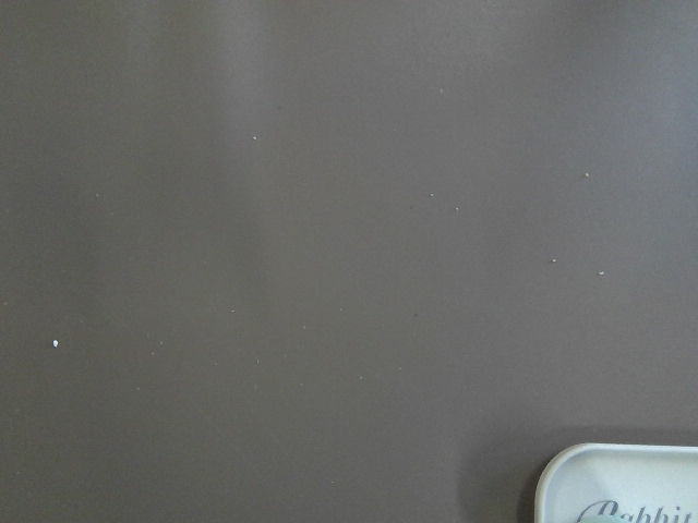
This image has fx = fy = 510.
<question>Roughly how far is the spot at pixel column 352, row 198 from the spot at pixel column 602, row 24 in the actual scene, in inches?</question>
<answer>About 7.9 in apart.</answer>
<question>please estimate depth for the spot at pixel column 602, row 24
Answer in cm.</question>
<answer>Roughly 32.7 cm from the viewpoint.</answer>
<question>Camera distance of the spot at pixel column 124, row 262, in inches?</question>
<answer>The depth is 11.1 in.</answer>
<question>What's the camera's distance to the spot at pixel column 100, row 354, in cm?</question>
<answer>Approximately 27.5 cm.</answer>
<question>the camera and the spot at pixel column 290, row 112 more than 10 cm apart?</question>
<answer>yep</answer>
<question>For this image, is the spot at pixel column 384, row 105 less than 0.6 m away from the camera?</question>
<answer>yep</answer>
